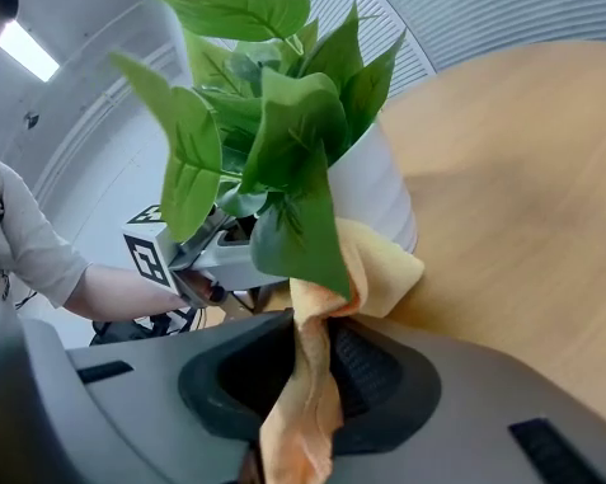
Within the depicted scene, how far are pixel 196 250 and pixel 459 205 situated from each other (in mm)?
226

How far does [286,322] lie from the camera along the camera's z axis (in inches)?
3.71

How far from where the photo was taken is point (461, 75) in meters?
0.266

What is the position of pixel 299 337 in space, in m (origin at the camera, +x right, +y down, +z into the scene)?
(-0.002, 0.051, 0.099)

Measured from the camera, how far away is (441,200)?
15.2 centimetres

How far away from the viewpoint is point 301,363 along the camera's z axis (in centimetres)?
9.9

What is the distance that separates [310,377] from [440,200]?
0.176 m

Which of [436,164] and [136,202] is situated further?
[136,202]

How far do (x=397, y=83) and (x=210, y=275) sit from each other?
0.984 metres

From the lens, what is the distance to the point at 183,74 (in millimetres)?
1786

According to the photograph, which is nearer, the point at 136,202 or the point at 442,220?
the point at 442,220

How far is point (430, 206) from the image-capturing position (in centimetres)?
15.8

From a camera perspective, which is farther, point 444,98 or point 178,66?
point 178,66

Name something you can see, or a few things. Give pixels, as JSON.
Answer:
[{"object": "orange cloth", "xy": [377, 264]}]

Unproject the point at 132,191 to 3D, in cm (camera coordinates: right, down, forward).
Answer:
(-231.6, -60.8, 206.3)

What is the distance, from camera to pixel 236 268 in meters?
0.139

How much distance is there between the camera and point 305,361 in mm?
98

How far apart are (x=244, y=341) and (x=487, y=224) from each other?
16.9 cm
